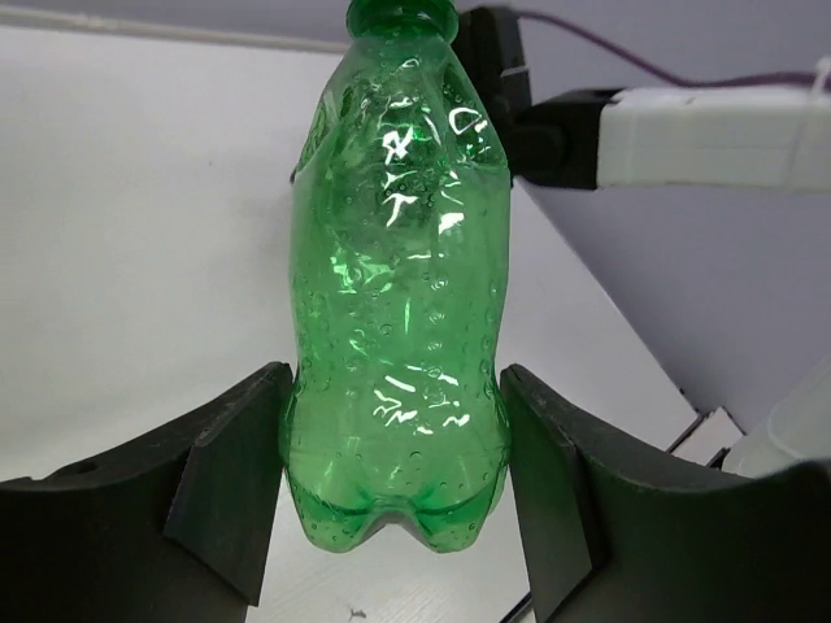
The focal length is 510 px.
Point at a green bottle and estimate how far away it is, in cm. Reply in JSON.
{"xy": [394, 435], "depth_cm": 11.4}
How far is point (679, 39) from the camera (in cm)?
63.7
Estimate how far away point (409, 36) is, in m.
0.135
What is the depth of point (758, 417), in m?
0.675
